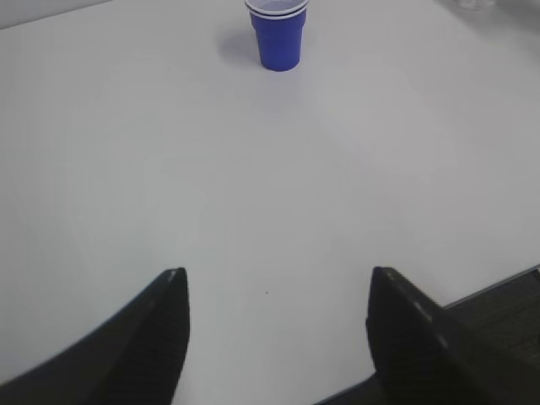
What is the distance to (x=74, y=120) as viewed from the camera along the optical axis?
19.23 inches

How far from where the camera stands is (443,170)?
0.419 meters

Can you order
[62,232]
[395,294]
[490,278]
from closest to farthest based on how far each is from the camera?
[395,294]
[490,278]
[62,232]

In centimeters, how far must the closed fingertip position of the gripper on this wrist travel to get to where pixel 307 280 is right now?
24.9

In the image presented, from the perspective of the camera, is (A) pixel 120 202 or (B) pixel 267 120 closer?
(A) pixel 120 202

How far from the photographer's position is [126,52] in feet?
1.812

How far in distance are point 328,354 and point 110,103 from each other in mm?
375

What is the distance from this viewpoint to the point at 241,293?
360 millimetres

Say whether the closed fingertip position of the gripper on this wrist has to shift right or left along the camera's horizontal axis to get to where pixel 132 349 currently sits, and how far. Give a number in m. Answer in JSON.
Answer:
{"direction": "left", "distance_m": 0.028}

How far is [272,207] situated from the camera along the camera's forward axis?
1.333 ft

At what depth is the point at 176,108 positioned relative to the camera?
1.607 feet

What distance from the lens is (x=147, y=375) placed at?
0.087 m

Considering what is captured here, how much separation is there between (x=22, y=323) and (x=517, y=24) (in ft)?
2.117

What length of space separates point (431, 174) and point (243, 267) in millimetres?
208

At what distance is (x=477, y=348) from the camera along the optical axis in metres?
0.077

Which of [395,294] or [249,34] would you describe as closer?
[395,294]

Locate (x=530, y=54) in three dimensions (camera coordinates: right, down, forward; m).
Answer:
(0.313, -0.161, 0.504)

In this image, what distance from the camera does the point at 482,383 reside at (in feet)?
0.213

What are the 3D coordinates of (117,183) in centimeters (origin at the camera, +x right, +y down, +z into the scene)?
(-15.9, -0.5, 43.4)

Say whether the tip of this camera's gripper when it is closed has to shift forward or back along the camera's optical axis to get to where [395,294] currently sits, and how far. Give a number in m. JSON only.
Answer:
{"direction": "back", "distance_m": 0.023}

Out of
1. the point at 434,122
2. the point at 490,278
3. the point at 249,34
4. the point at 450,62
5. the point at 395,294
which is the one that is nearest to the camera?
the point at 395,294

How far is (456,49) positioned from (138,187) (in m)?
0.412

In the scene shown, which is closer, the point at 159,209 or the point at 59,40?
the point at 159,209

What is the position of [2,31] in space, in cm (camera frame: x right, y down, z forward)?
(-38.1, -22.3, 59.5)

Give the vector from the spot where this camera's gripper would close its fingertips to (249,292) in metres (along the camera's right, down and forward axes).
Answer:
(-0.020, 0.058, 0.240)

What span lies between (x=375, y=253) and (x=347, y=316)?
6.4 cm

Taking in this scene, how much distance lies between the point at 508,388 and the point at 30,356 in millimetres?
378
